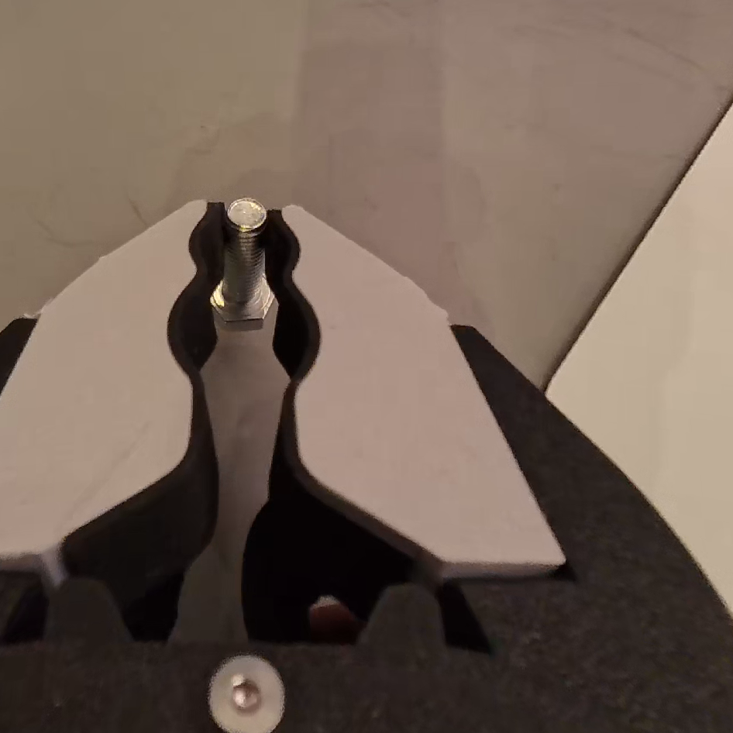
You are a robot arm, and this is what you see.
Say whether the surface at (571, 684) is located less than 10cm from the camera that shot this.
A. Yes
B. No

A.

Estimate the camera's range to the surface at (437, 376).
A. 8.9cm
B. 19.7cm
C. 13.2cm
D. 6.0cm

A.

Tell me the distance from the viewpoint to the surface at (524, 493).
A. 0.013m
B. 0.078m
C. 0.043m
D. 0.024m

B.

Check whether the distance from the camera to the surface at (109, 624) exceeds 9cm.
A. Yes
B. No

B.

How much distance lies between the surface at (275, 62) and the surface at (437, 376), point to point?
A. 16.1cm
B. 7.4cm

A.

